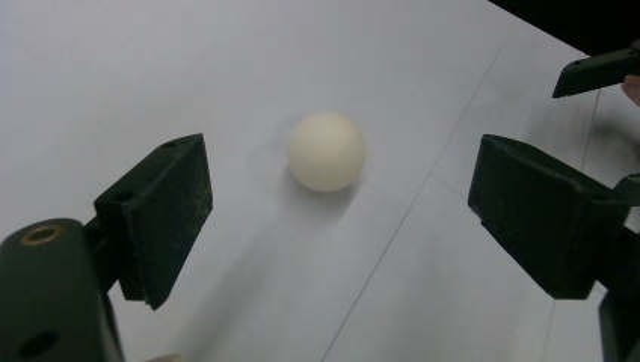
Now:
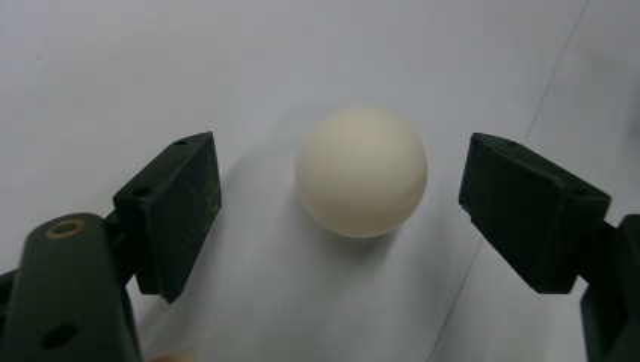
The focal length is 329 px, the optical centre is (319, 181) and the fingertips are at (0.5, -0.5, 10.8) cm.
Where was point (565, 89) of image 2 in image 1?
[479, 110]
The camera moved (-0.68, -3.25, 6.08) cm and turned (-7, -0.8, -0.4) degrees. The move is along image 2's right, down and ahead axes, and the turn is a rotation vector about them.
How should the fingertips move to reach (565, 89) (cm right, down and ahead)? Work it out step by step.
Match in image 1: (479, 110)
Lens distortion: small
Without the rotation = (479, 110) rotated by (7, 0.8, 0.4) degrees = (491, 67)
Parallax in x = 491 - 565 = -74 px
Pixels from centre = 491 - 319 = 172 px
Depth = (focal length * move right - pixels from centre * move ahead) / parallax = (329 * (-0.68) - 172 * 6.08) / (-74) = (-223.72 - 1045.76) / (-74) = -1269.48 / (-74) = 17.2 cm
Right of the camera: about 13.0 cm
Down from the camera: about -4.9 cm
From the fingertips = (right, down, depth) - fingertips = (13.0, -4.9, 17.2) - (0.5, -0.5, 10.8) = (12.5, -4.4, 6.4) cm
If I closed now, would that point be between the fingertips? no
